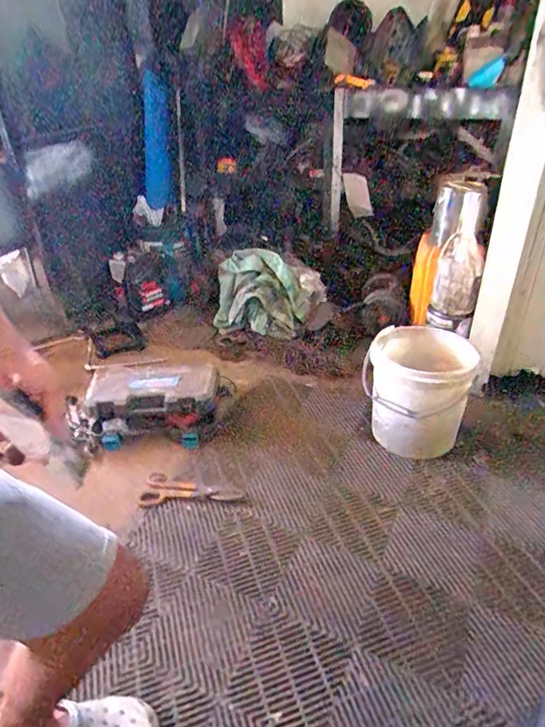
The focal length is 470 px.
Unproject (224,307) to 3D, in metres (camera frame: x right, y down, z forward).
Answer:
(-0.204, -0.238, 1.993)

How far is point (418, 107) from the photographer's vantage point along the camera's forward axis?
1.745 meters

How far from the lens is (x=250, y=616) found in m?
1.033

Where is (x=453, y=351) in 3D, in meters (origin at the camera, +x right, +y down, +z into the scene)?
(0.518, -0.035, 1.352)

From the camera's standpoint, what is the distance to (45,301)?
2.055 metres

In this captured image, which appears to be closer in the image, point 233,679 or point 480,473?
point 233,679

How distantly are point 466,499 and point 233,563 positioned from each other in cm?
65.6

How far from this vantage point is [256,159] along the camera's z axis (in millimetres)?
2149

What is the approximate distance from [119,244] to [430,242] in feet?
4.303

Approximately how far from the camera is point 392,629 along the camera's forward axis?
100.0 cm

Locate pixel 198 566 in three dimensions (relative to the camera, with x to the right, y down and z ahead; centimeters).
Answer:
(-17.8, 49.0, 113.2)

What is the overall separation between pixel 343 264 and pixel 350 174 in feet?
1.406

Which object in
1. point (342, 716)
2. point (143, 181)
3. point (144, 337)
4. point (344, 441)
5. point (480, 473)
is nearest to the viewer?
point (342, 716)

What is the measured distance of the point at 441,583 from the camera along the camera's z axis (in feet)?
3.630

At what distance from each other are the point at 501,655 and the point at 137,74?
240.8cm

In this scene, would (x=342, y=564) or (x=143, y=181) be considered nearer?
(x=342, y=564)

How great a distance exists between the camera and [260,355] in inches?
74.72

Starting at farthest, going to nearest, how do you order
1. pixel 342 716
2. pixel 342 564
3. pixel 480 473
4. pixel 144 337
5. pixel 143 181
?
1. pixel 143 181
2. pixel 144 337
3. pixel 480 473
4. pixel 342 564
5. pixel 342 716

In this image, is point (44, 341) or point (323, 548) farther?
point (44, 341)

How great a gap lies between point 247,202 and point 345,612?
1.798 m

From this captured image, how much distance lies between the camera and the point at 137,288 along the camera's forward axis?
2.089 meters

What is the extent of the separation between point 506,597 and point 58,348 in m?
1.806

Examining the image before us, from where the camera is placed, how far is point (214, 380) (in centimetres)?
163.8
